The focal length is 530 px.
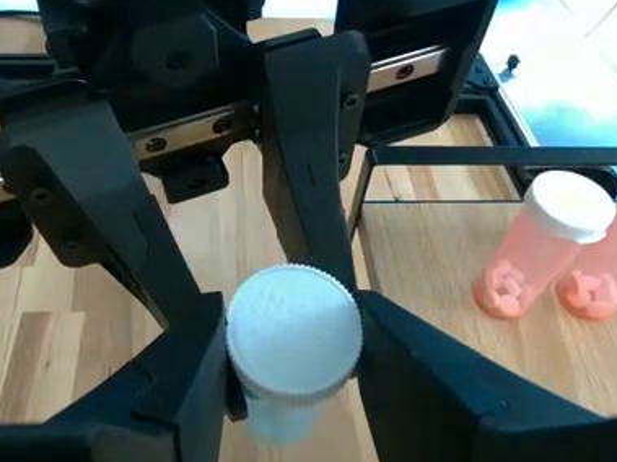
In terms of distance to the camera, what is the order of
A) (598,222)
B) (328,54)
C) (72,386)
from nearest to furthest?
(328,54) < (598,222) < (72,386)

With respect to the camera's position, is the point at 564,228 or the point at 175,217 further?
the point at 175,217

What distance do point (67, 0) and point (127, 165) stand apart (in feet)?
0.146

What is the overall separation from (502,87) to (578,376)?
42.8 cm

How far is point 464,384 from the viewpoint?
70mm

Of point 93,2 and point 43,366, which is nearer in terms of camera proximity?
point 93,2

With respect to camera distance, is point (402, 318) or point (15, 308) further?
point (15, 308)

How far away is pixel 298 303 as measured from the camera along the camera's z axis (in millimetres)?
101

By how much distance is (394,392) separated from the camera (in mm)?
83

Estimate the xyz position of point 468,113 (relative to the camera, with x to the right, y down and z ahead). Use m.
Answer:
(0.160, -0.121, 0.559)

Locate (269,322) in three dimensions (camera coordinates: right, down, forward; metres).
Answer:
(-0.007, 0.017, 0.098)

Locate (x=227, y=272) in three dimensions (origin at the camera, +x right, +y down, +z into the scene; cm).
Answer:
(-6.2, 3.1, 39.7)

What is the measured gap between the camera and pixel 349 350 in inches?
3.83

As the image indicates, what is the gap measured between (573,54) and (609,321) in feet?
8.036

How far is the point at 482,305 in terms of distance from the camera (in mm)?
225

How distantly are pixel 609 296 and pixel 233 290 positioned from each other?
24.0 cm

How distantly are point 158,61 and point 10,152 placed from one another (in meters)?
0.044

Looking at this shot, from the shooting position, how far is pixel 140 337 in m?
0.353

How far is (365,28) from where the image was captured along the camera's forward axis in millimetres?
155

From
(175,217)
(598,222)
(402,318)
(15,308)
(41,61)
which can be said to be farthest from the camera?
(41,61)

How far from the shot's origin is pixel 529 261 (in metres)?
0.203

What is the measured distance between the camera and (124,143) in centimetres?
12.4

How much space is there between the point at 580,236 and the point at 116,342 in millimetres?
284
